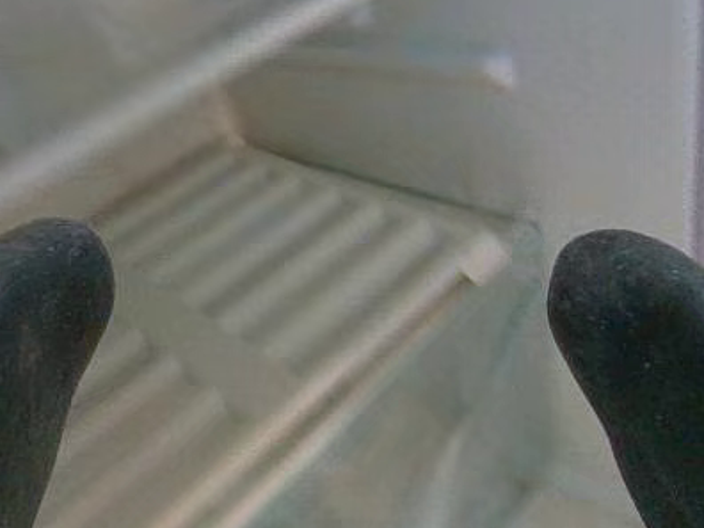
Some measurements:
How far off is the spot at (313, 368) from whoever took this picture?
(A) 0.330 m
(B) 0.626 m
(A) 0.330 m
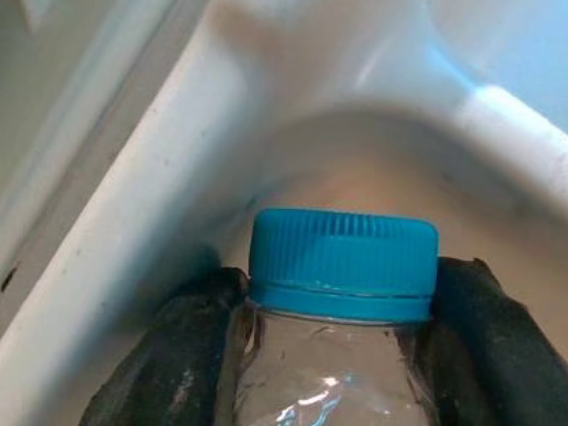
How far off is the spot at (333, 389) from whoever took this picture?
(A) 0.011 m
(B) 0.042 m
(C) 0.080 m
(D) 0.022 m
(C) 0.080 m
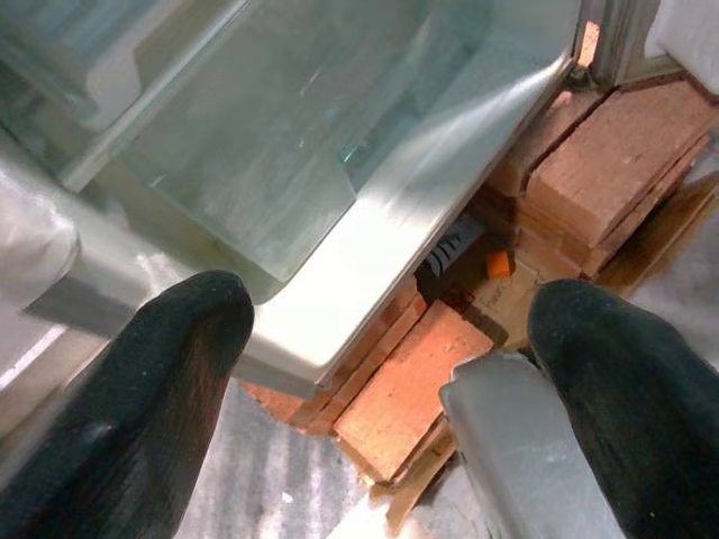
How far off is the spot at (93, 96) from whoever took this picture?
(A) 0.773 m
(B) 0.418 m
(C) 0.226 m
(C) 0.226 m
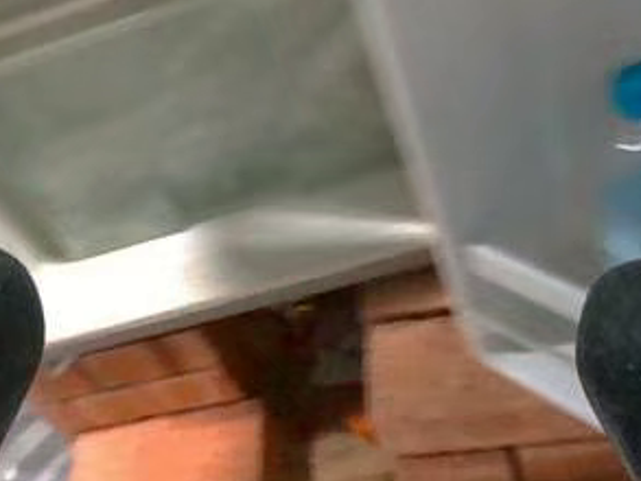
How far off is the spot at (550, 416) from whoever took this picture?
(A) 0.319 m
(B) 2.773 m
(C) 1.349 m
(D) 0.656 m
(D) 0.656 m
